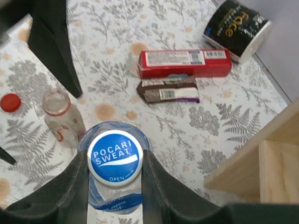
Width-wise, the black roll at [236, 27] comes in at 11.7 cm.
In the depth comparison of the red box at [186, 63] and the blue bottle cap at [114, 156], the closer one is the blue bottle cap.
